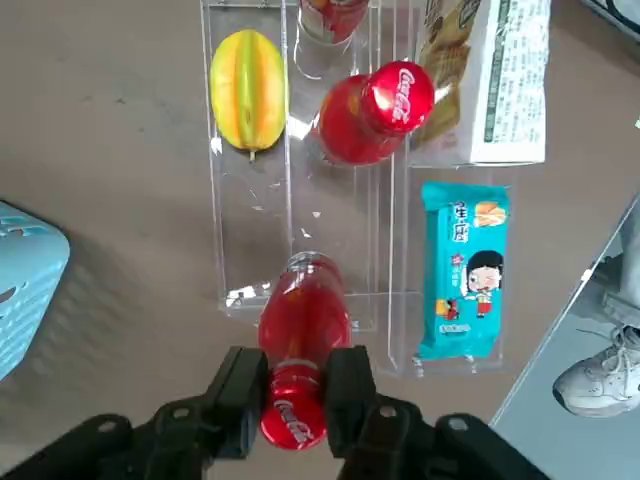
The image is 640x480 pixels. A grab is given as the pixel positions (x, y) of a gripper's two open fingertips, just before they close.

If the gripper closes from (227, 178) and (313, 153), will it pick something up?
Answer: No

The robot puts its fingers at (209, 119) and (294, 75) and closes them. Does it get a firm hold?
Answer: Yes

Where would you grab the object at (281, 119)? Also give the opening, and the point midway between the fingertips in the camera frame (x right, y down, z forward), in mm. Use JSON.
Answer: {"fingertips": [[208, 117], [292, 69]], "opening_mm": 90, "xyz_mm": [-68, -140, 359]}

